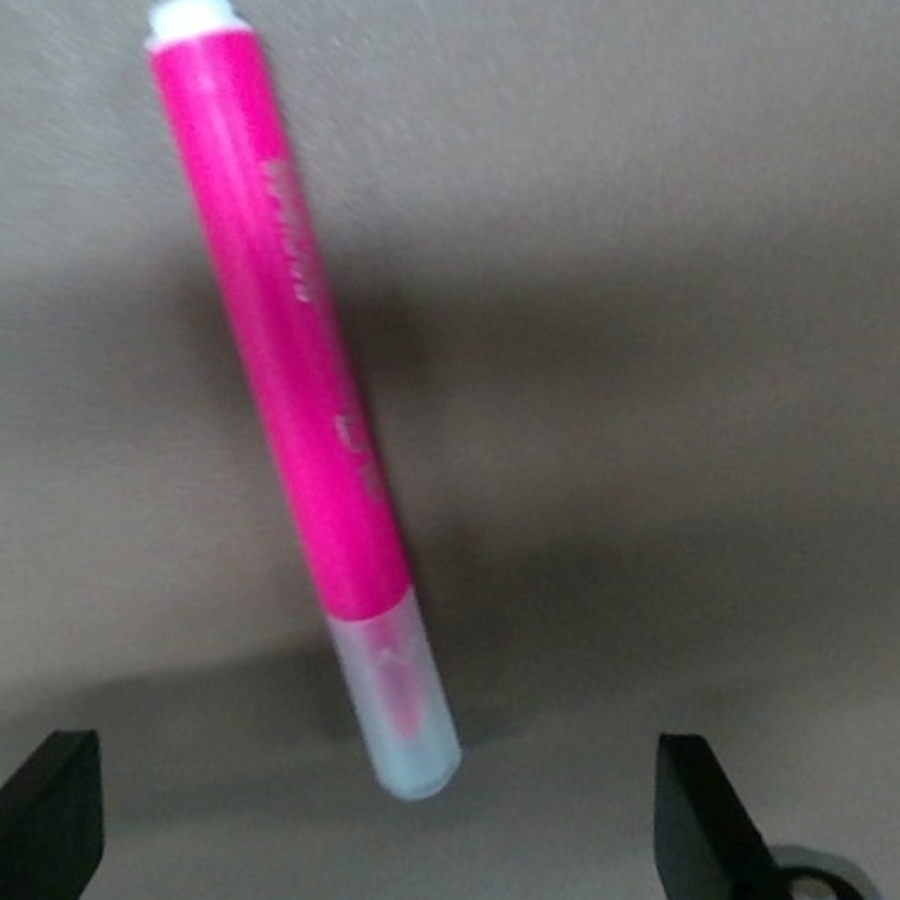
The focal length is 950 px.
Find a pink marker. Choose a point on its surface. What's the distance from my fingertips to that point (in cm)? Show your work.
Where the fingertips would meet: pixel (381, 756), depth ≈ 16.4 cm
Pink marker: pixel (207, 66), depth ≈ 12.9 cm
Ahead = object depth − fingertip depth = 12.9 − 16.4 = -3.5 cm
Right of the fingertips ≈ -2.2 cm
Down from the fingertips ≈ -10.8 cm
Distance = √(ahead² + right² + down²) = √((-3.5)² + (-2.2)² + (-10.8)²) = 11.6 cm
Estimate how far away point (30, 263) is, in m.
0.140
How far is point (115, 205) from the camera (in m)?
0.140
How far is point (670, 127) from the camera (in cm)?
14.6
